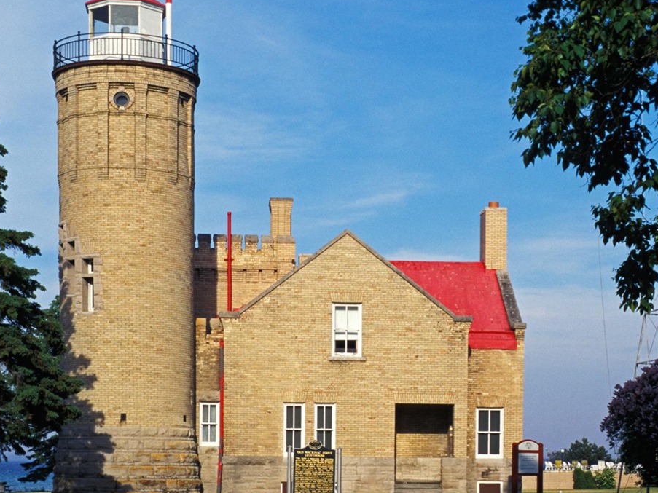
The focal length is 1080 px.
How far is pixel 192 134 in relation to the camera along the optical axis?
3940cm

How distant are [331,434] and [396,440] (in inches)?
109

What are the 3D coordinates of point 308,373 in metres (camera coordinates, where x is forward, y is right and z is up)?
(37.04, -0.70, -4.38)

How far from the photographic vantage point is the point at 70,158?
3777 centimetres

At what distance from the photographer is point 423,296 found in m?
37.5

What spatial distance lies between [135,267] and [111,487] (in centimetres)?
731

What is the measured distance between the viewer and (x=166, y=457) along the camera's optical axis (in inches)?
1429

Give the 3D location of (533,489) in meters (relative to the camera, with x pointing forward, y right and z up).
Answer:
(43.16, 8.20, -9.79)

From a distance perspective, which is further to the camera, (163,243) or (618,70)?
(163,243)

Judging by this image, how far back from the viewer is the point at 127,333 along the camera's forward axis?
36445 mm

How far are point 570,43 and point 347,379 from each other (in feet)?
72.6

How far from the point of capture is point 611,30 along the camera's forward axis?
16.1 m

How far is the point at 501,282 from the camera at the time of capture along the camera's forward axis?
42000mm

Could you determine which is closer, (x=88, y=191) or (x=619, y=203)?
(x=619, y=203)

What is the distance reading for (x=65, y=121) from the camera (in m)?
38.3

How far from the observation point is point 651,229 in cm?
1749

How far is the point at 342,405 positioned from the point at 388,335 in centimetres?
287

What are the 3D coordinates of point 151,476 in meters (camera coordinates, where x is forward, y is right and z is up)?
(35.83, -5.85, -7.61)

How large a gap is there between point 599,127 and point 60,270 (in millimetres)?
24629

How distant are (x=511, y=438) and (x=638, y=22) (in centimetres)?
2505

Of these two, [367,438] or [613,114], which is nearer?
[613,114]
